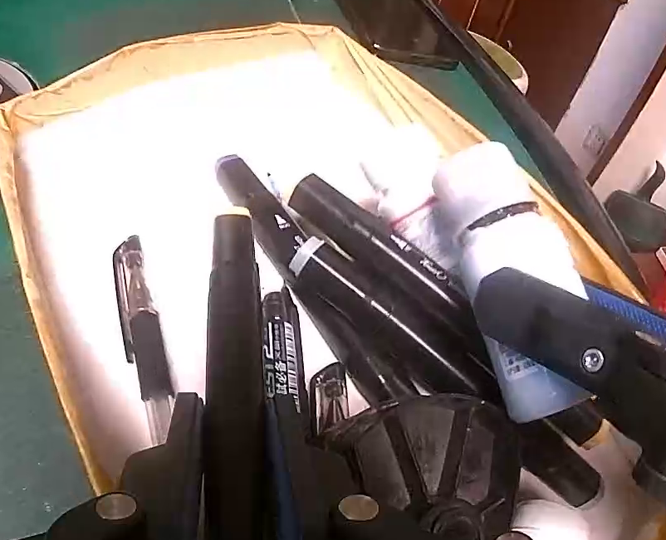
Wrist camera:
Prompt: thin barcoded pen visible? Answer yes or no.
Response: yes

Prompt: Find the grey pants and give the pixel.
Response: not visible

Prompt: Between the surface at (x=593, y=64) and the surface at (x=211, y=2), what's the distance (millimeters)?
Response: 1429 mm

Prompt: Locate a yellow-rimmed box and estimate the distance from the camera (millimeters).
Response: (x=39, y=167), 190 mm

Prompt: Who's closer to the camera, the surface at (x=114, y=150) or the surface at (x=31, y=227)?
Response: the surface at (x=31, y=227)

